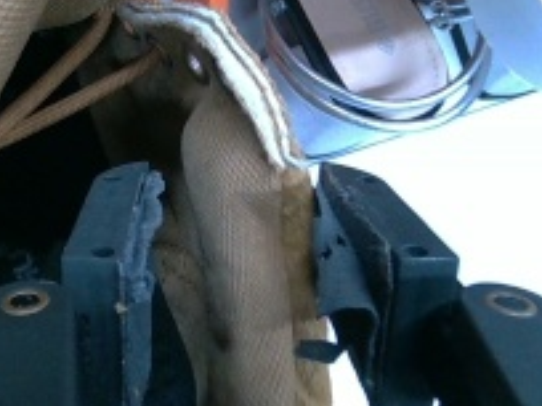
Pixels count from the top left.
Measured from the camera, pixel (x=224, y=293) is 4 in away.
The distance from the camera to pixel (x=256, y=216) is 4 in.
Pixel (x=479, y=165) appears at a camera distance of 12 in.
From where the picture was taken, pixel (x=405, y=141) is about 12 in away.
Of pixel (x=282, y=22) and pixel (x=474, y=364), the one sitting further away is pixel (x=282, y=22).
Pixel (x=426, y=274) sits 3 in from the camera.
